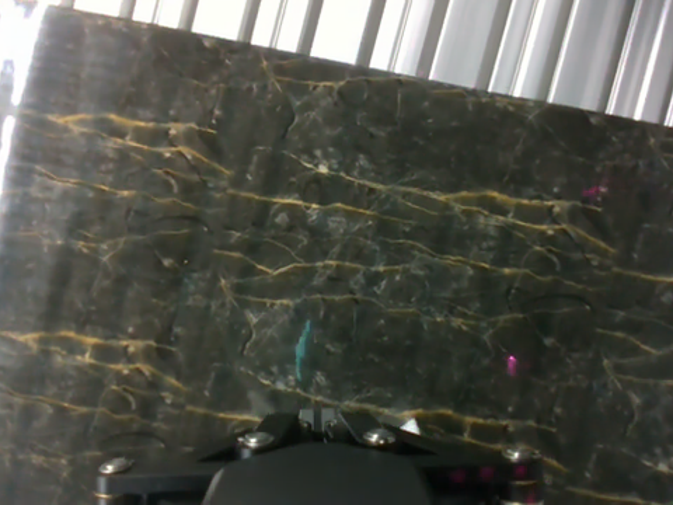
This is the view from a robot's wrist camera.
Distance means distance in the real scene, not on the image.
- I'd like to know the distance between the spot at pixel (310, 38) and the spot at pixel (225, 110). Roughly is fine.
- 7 centimetres.
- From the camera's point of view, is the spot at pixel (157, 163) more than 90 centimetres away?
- No.
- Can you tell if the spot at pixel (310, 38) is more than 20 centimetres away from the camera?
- Yes.
